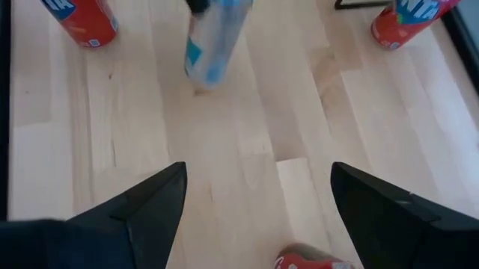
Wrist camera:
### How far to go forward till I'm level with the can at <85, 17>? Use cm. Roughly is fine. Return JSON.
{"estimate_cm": 22}

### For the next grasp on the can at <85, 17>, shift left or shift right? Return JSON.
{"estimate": "left"}

